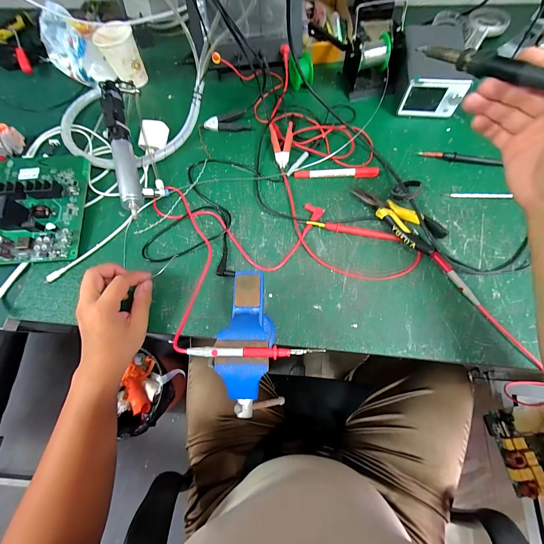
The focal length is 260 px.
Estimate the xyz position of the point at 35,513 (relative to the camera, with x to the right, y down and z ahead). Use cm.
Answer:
(-24.8, 25.3, 26.9)

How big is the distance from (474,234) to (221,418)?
0.53 m

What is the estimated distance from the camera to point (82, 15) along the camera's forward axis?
60.6 centimetres

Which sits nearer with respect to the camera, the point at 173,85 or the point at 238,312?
the point at 238,312

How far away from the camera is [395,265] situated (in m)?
0.38

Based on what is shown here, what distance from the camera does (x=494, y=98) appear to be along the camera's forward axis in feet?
0.87

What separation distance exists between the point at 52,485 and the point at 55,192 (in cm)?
40.2

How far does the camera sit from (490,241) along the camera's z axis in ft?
1.25

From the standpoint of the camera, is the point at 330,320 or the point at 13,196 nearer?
the point at 330,320

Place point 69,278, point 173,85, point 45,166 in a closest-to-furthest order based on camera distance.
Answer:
point 69,278 < point 45,166 < point 173,85

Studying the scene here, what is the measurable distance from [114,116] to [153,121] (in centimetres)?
6.4

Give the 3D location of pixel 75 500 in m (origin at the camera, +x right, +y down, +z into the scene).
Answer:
(-0.220, 0.256, 0.287)

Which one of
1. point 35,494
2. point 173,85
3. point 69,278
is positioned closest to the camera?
point 35,494

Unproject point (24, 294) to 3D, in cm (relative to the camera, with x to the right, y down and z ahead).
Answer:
(-36.7, 3.3, 38.1)

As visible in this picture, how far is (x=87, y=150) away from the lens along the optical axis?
472 millimetres

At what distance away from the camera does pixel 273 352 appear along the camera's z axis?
9.71 inches

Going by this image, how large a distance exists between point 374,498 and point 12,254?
0.63 m

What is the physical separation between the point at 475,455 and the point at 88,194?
1.39m

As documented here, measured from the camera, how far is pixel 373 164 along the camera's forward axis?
442 millimetres

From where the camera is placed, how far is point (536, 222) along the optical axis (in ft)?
0.81

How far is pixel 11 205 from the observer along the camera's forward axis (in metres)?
0.39

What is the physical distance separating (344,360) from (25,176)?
1.06 metres

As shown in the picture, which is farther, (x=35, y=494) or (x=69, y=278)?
(x=69, y=278)
